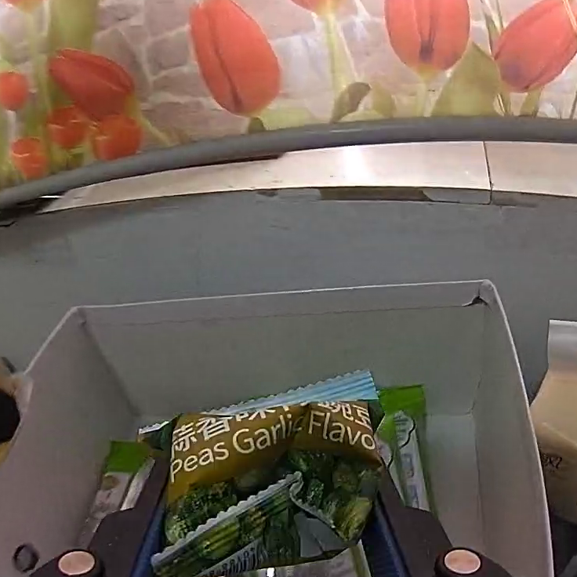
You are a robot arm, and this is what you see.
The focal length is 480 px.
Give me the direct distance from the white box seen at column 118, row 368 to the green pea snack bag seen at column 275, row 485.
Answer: 29.6 cm
